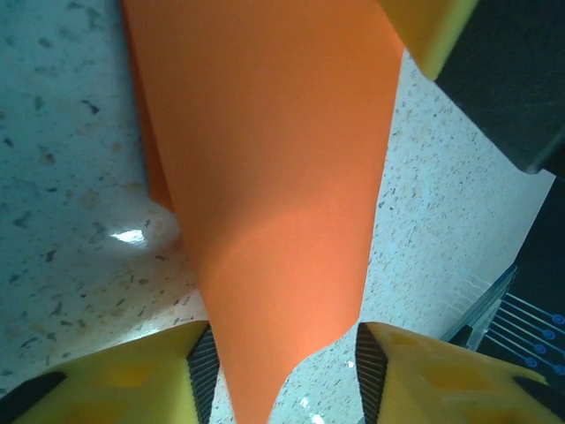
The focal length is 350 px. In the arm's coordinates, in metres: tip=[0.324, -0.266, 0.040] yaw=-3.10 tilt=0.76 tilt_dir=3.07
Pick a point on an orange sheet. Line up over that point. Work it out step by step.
Orange sheet: at (266, 97)
Spot straight below the gripper: (229, 286)
Offset right in the image ≈ 0.018 m
Offset up in the image ≈ 0.055 m
Image right, in the arm's axes = (cos(yaw), sin(yaw)) = (cos(-3.10), sin(-3.10)) = (-0.999, -0.042)
Image up, in the arm's axes = (-sin(yaw), cos(yaw)) = (0.042, -0.999)
Move = offset right × image right + offset up × image up = 0.018 × (-0.999, -0.042) + 0.055 × (0.042, -0.999) = (-0.016, -0.056) m
New position = tip + move = (0.324, -0.266) + (-0.016, -0.056) = (0.308, -0.322) m
Distance to move = √((-0.016)² + (-0.056)²) = 0.058 m
Lined up already (within 0.02 m)? 0.058 ≥ 0.02, so no
